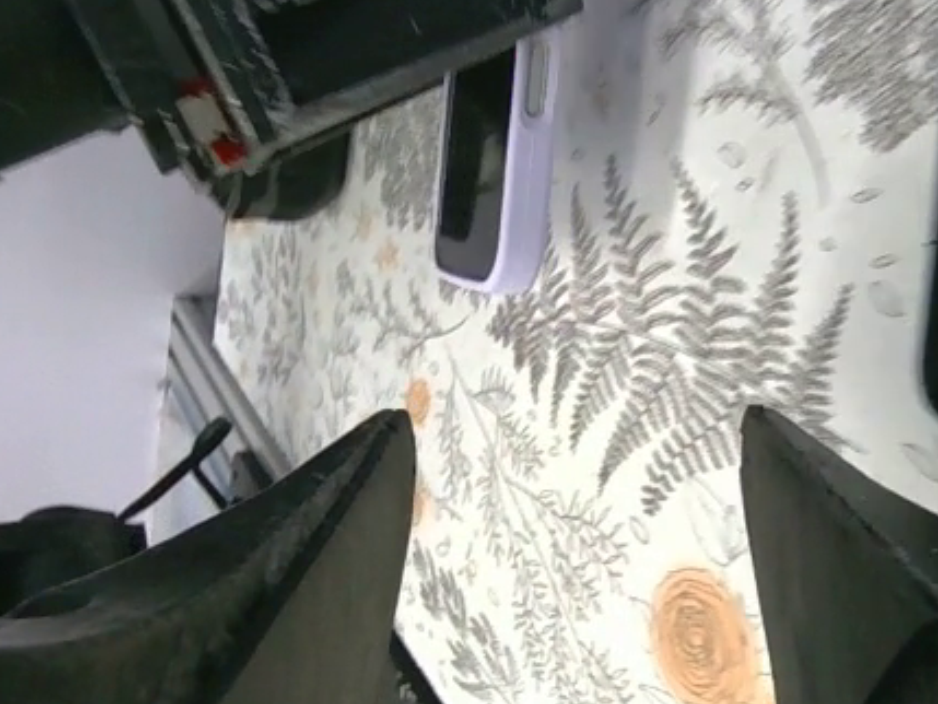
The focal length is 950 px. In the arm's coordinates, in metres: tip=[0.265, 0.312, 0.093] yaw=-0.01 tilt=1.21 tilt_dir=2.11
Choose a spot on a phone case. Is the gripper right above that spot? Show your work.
Phone case: pixel (541, 57)
Where the gripper would land: (911, 410)
Gap right in the picture: about -0.063 m
Gap up in the picture: about 0.083 m
Picture right, in the arm's axes = (cos(yaw), sin(yaw)) = (cos(-0.01), sin(-0.01)) = (1.000, -0.010)
Picture up, in the arm's axes = (-sin(yaw), cos(yaw)) = (0.010, 1.000)
Move = gap right * picture right + gap up * picture up = -0.063 * (1.000, -0.010) + 0.083 * (0.010, 1.000) = (-0.062, 0.084) m
Goal = tip + move = (0.265, 0.312) + (-0.062, 0.084) = (0.203, 0.396) m
Length of the move = sqrt((-0.062)^2 + 0.084^2) = 0.104 m
Lined up (within 0.02 m)? 0.104 >= 0.02, so no
